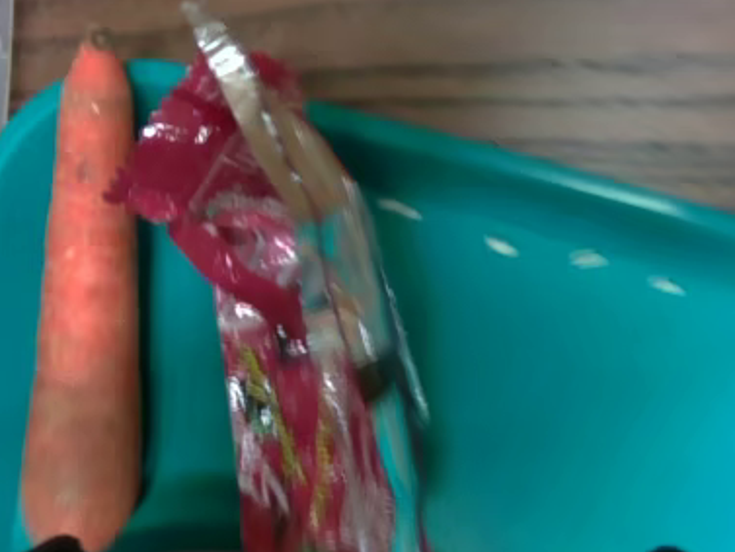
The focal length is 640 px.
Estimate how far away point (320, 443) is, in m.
0.159
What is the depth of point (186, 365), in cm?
17.3
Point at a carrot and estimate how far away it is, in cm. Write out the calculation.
Pixel: (80, 457)
Edges: (43, 288), (137, 295)
Apparent size = √((137 − 43)² + (295 − 288)²) = 94 px
Real size ≈ 2.1 cm
Distance = focal length × real size ÷ apparent size = 640 × 2.1 ÷ 94 = 14.3 cm
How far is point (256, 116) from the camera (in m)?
0.099
